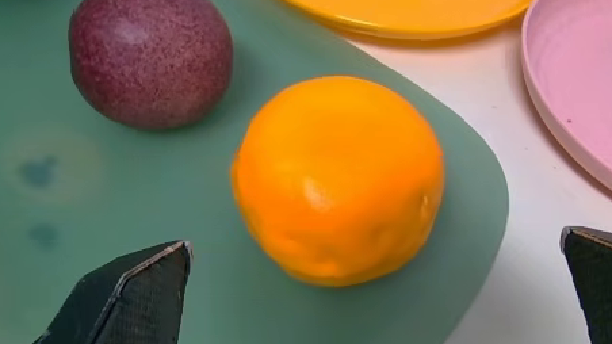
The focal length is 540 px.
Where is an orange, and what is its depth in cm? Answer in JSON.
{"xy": [337, 179], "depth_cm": 16.2}
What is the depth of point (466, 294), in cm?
20.7
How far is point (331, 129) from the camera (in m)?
0.171
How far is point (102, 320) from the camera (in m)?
0.067
